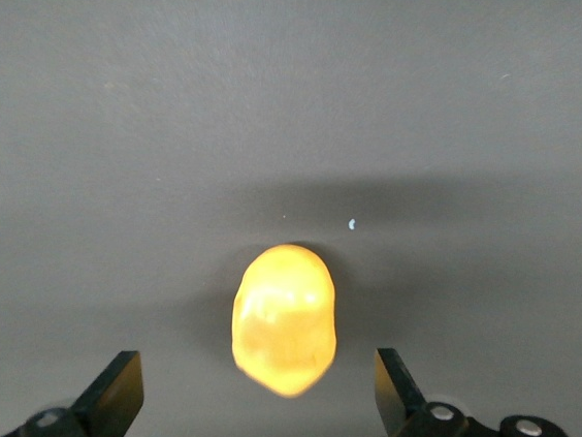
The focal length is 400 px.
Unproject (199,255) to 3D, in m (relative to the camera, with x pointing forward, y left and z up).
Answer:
(0.254, 0.058, -0.024)

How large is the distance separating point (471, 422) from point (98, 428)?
105mm

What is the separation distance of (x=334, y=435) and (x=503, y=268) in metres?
0.17

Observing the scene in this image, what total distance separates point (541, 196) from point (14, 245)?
0.33 m

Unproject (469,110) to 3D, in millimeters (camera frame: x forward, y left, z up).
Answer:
(236, -104, 63)

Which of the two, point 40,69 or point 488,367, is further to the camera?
point 488,367

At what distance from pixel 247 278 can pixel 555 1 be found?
229mm

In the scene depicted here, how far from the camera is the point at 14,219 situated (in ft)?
0.81

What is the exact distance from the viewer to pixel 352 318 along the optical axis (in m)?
0.27

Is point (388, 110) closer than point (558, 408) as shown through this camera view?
Yes

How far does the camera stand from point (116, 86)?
23.1 centimetres

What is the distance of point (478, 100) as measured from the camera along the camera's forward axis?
0.770 feet

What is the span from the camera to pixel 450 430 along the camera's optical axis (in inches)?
3.85

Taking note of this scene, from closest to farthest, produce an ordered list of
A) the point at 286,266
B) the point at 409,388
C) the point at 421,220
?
the point at 409,388
the point at 286,266
the point at 421,220

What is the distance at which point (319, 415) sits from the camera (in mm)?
282

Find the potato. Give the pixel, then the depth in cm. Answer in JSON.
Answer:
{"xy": [285, 318], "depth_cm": 21.2}

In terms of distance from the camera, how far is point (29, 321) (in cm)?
26.4

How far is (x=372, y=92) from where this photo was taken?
23.3 cm
